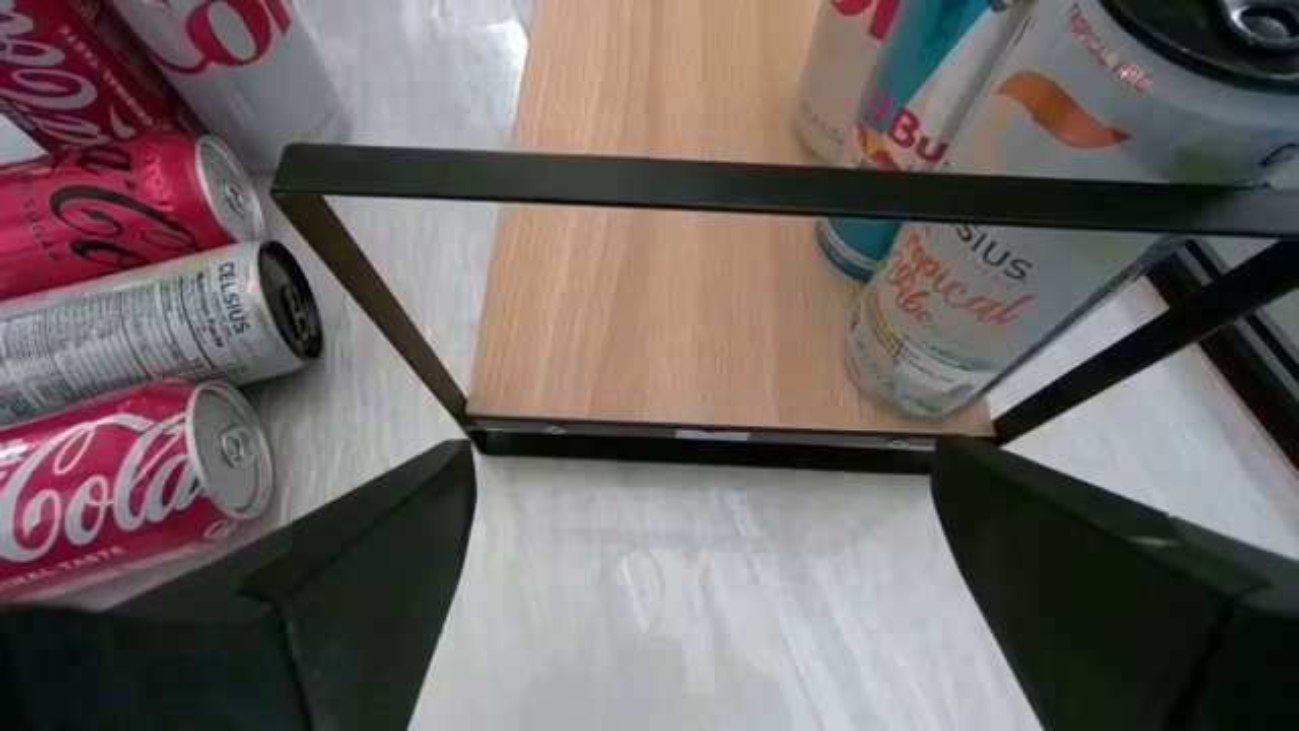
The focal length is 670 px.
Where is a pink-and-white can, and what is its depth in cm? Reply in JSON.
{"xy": [132, 470], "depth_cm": 21.7}
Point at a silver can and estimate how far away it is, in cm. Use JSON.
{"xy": [195, 317], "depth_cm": 25.3}
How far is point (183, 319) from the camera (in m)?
0.252
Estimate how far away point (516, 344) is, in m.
0.258
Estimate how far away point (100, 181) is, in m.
0.267
